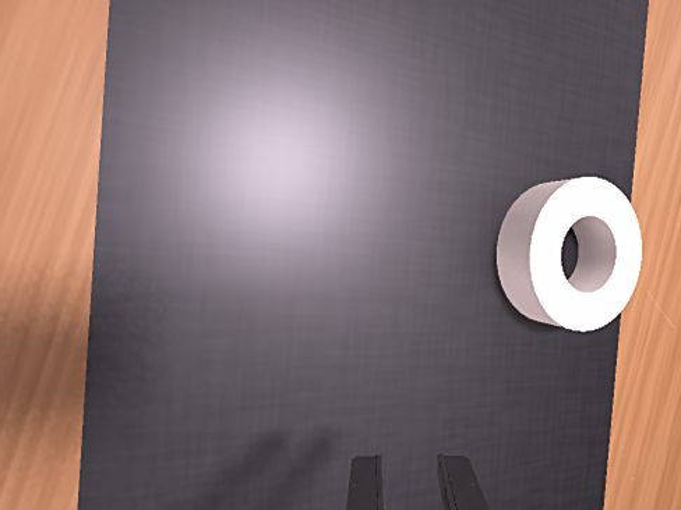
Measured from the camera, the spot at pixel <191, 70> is 5 in away.
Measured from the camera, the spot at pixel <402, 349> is 7 in away.
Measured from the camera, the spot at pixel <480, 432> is 7 in away.
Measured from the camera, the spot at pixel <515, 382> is 7 in away.
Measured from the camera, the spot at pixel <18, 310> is 5 in away.
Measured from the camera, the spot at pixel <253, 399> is 6 in away.
